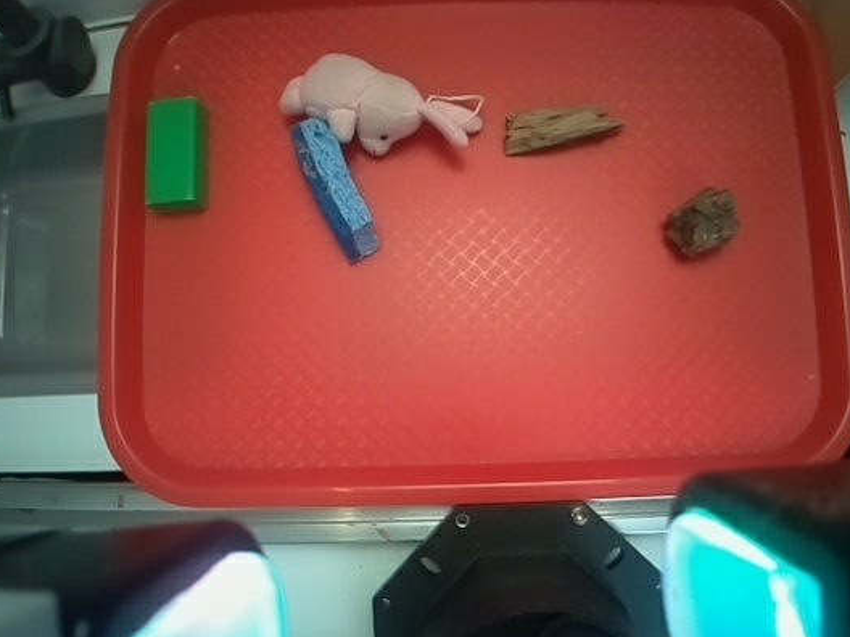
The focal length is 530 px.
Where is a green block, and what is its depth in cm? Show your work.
Pixel: (179, 153)
Edge pixels: (145, 154), (206, 154)
Span in pixels = 206 − 145 = 61 px
Real span ≈ 3.6 cm
Depth = focal length × real span ÷ span in pixels = 530 × 3.6 ÷ 61 = 31.3 cm
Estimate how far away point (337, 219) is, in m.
0.297
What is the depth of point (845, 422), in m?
0.289
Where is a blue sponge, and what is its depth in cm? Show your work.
Pixel: (334, 190)
Edge pixels: (305, 121), (364, 257)
Span in pixels = √((364 − 305)² + (257 − 121)²) = 148 px
Real span ≈ 8.3 cm
Depth = focal length × real span ÷ span in pixels = 530 × 8.3 ÷ 148 = 29.7 cm
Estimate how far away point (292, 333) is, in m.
0.304
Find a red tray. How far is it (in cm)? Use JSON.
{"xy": [472, 375], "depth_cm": 30.4}
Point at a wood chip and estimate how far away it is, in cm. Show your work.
Pixel: (561, 131)
Edge pixels: (505, 136), (612, 118)
Span in pixels = √((612 − 505)² + (136 − 118)²) = 109 px
Real span ≈ 6.4 cm
Depth = focal length × real span ÷ span in pixels = 530 × 6.4 ÷ 109 = 31.1 cm
